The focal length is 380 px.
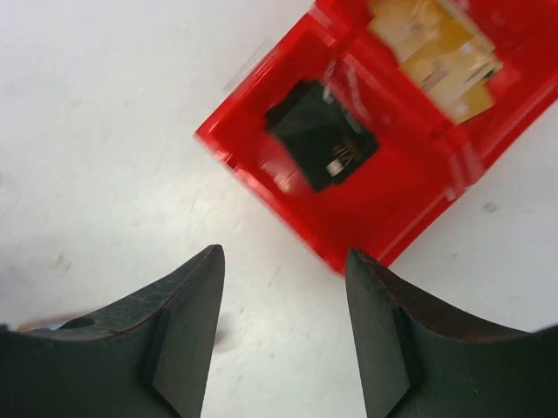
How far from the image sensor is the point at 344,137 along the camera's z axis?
1.090 ft

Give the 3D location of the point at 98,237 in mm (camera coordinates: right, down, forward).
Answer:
(-171, 27, 365)

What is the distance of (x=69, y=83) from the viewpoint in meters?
0.359

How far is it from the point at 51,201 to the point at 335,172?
0.270 meters

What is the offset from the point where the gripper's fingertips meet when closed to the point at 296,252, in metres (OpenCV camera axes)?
(0.015, 0.022, 0.200)

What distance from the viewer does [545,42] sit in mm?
270

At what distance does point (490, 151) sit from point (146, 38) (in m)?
0.315

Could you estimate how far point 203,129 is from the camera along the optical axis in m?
0.268

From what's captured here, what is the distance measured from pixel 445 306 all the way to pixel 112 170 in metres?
0.343

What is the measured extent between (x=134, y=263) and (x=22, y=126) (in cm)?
16.9

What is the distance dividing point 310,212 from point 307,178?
0.100ft

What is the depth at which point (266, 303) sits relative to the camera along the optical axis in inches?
13.94

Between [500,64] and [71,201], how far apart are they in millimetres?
408

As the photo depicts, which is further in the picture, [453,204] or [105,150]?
[105,150]

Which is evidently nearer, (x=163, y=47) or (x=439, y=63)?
(x=439, y=63)

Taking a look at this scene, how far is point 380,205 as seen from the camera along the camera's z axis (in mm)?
335

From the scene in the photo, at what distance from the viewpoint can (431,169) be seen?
0.298 meters

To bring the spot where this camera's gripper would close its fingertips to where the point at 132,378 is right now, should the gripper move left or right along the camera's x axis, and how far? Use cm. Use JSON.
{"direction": "left", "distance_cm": 2.6}

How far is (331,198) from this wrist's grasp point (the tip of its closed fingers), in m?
0.197

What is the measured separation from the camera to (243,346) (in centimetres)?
35.8

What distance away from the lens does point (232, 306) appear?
0.357m

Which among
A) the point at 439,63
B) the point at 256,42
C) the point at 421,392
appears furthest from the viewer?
the point at 256,42

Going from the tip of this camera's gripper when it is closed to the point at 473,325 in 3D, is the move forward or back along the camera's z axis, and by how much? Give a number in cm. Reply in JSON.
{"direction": "back", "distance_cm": 7.8}

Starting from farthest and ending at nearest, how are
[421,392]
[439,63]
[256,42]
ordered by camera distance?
[256,42] → [439,63] → [421,392]

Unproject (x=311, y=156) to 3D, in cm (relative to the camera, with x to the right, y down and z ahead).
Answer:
(2.9, -4.7, 33.5)

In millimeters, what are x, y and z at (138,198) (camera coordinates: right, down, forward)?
(-132, -9, 359)
